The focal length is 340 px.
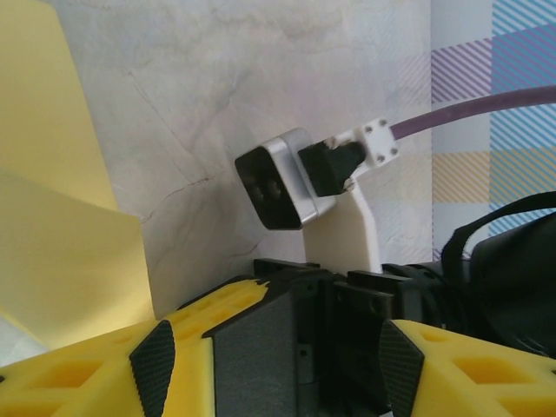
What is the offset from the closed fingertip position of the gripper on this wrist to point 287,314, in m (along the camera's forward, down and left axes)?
(0.034, 0.004, -0.005)

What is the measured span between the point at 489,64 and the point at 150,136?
1.895ft

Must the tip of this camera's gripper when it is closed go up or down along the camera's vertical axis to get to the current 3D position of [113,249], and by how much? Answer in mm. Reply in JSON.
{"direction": "up", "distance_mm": 19}

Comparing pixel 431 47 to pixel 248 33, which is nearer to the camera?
pixel 248 33

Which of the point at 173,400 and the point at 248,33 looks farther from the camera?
the point at 248,33

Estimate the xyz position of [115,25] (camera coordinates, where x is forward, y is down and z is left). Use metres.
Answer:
(0.131, -0.071, 0.061)

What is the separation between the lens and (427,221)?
539 millimetres

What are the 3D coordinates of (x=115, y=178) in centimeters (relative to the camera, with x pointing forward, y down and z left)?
(13.3, -1.2, 6.2)

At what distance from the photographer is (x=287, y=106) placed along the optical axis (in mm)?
224

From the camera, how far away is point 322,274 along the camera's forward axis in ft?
0.466

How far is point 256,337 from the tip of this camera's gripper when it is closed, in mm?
30

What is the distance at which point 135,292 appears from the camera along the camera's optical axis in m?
0.142

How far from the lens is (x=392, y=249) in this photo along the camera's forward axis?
15.82 inches

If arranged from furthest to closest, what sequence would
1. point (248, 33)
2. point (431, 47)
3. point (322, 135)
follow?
point (431, 47), point (322, 135), point (248, 33)

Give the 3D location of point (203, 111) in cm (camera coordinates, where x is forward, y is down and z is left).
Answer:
(16.7, -4.8, 3.4)

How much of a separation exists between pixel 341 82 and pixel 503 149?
395mm

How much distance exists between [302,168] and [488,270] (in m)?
0.098

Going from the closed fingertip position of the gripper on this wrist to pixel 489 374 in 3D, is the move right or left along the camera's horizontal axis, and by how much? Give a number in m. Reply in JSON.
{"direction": "right", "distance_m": 0.044}

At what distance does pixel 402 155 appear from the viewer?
422 millimetres

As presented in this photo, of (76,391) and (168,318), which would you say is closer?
(76,391)

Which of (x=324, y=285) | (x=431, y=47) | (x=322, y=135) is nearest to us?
(x=324, y=285)

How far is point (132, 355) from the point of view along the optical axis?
70 mm

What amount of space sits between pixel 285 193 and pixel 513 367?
0.093 meters

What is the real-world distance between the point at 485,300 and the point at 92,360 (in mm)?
159

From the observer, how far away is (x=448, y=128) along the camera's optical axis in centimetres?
57.3

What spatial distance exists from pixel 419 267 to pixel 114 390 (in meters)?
0.168

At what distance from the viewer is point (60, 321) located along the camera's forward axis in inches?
4.69
